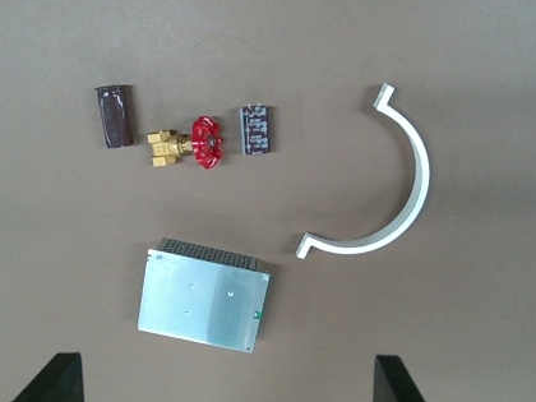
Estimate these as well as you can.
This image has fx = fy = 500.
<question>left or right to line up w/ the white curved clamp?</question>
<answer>right</answer>
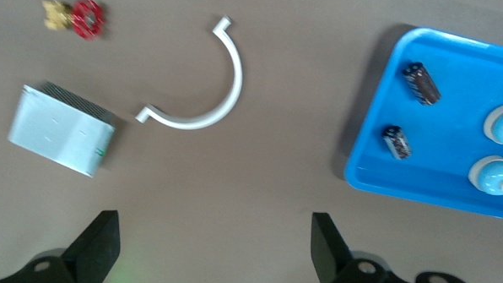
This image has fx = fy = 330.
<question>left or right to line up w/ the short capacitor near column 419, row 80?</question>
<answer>right</answer>
